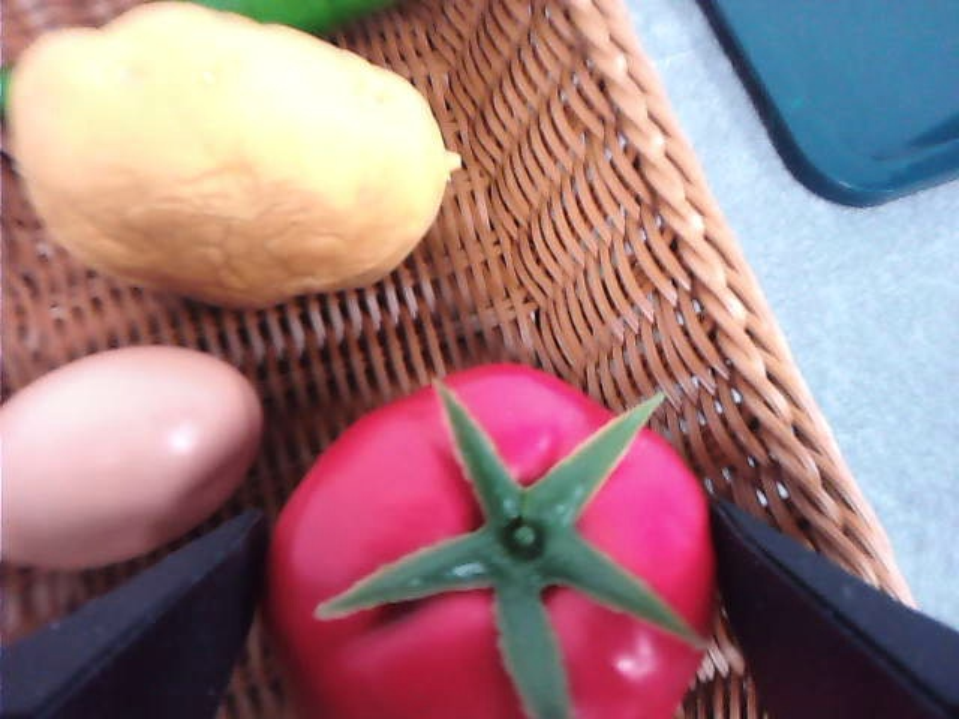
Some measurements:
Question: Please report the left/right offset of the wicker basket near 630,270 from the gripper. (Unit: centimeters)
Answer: Taken left-right from the claw, the wicker basket near 630,270 is located 3.2 cm right.

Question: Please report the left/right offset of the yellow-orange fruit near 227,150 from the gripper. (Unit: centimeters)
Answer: Taken left-right from the claw, the yellow-orange fruit near 227,150 is located 5.4 cm left.

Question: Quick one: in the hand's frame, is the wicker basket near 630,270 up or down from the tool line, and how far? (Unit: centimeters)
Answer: The TCP, moving up or down in gripper coordinates to center on the wicker basket near 630,270, needs to go 3.5 cm up.

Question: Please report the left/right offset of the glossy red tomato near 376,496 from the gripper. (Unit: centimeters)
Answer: Taken left-right from the claw, the glossy red tomato near 376,496 is located 1.9 cm left.

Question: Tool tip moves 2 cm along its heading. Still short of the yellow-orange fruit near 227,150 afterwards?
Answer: yes

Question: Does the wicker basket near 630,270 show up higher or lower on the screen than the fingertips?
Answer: In the photo, the wicker basket near 630,270 appears higher than the fingertips.

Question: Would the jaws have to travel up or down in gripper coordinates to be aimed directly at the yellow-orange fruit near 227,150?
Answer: In the gripper frame, pointing straight at the yellow-orange fruit near 227,150 requires the gripper to move up.

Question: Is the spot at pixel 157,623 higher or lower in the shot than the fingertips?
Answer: The spot at pixel 157,623 is lower in the shot.

